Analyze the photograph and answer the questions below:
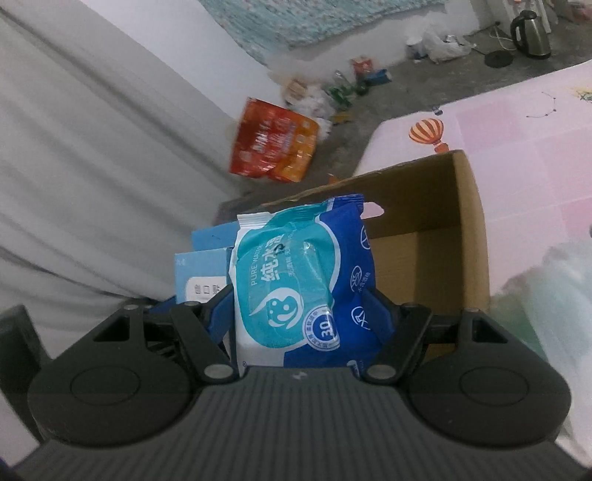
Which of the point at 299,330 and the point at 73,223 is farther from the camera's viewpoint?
the point at 73,223

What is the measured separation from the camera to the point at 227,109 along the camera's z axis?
1212 millimetres

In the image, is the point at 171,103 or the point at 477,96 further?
the point at 171,103

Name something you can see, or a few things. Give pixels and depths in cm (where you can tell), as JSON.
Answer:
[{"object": "pink patterned sheet", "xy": [518, 130], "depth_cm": 29.3}, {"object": "bandage box", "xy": [202, 274]}, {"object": "open cardboard box", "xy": [470, 237]}]

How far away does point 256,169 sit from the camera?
1309 mm

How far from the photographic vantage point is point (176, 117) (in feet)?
4.049

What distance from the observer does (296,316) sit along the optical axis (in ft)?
0.354

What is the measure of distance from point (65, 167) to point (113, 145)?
254 millimetres

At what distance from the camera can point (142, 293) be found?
1.040 meters

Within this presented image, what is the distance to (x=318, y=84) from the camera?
58.44 inches

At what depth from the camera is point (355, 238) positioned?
134mm

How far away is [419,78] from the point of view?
3.846 ft

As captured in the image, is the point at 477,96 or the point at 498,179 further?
the point at 477,96

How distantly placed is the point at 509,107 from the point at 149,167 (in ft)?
4.313

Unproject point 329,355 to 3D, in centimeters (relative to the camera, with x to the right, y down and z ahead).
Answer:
(1.2, 5.0, 10.1)

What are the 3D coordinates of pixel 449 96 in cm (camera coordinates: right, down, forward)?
(64.7, -57.0, 98.0)

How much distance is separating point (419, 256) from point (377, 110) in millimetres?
1147

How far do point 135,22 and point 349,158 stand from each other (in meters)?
1.200
